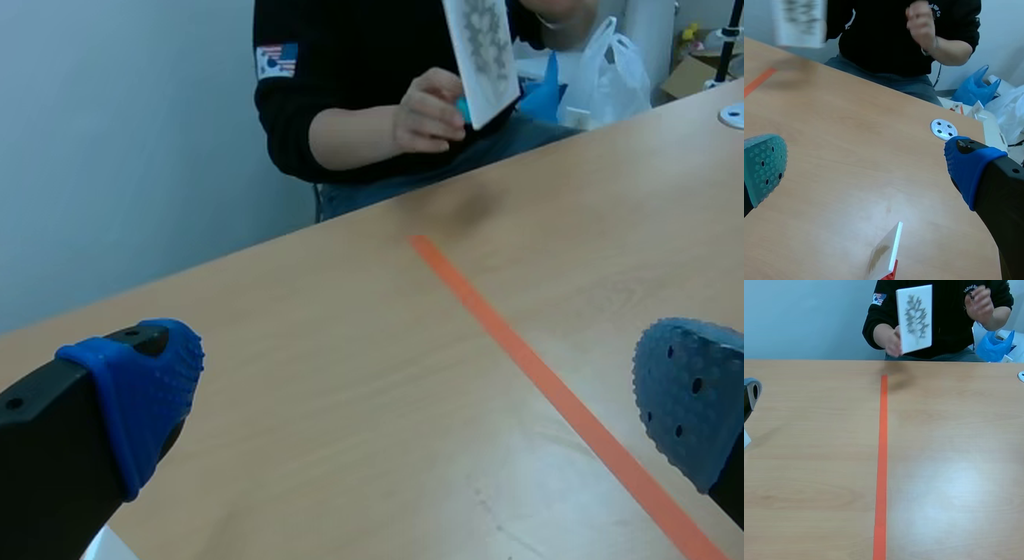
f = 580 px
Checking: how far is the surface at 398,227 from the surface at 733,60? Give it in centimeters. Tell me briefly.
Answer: 192.5 cm or so.
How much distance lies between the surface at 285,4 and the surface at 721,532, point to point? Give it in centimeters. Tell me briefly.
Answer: ~82.0 cm
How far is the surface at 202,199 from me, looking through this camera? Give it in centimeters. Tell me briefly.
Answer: Around 104.8 cm.
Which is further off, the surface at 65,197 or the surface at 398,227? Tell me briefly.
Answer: Farther: the surface at 65,197
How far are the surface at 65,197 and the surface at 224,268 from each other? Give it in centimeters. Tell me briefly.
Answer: About 41.9 cm.
